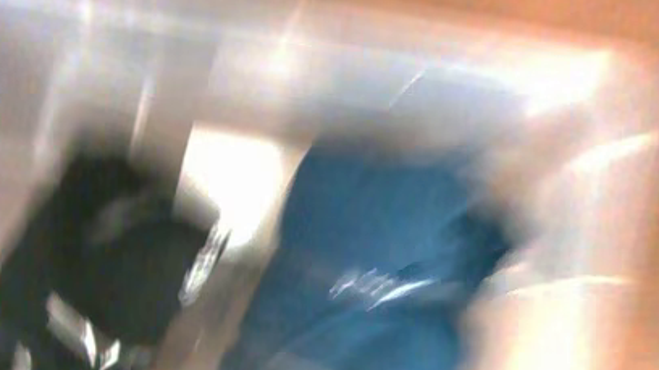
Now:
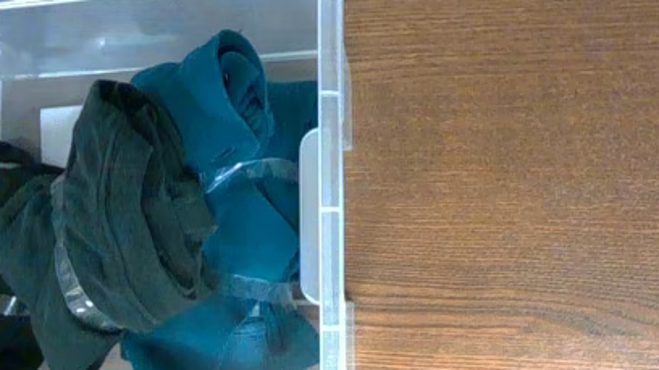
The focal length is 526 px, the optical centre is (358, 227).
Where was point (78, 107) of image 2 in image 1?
[224, 146]
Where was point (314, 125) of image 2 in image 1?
[498, 257]
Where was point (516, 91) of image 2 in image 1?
out of view
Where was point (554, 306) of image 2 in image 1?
out of view
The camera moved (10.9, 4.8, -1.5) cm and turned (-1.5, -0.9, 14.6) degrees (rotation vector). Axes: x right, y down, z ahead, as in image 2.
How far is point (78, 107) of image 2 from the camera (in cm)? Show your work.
Same point in image 1: (224, 146)
Lens distortion: small
Without the rotation = (224, 146) rotated by (1.5, 0.9, -14.6) degrees = (214, 168)
Parallax in x = 214 − 78 = 136 px
Pixels from centre = 214 − 358 = -144 px
Depth = (focal length × move right − pixels from centre × move ahead) ÷ parallax = (526 × 10.9 − (-144) × (-1.5)) ÷ 136 = (5733.4 − 216) ÷ 136 = 5517.4 ÷ 136 = 40.6 cm
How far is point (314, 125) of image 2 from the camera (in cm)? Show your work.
Same point in image 1: (498, 257)
Lens distortion: small
Without the rotation = (498, 257) rotated by (1.5, 0.9, -14.6) degrees = (508, 206)
Parallax in x = 508 − 314 = 194 px
Pixels from centre = 508 − 358 = 150 px
Depth = (focal length × move right − pixels from centre × move ahead) ÷ parallax = (526 × 10.9 − 150 × (-1.5)) ÷ 194 = (5733.4 − (-225)) ÷ 194 = 5958.4 ÷ 194 = 30.7 cm
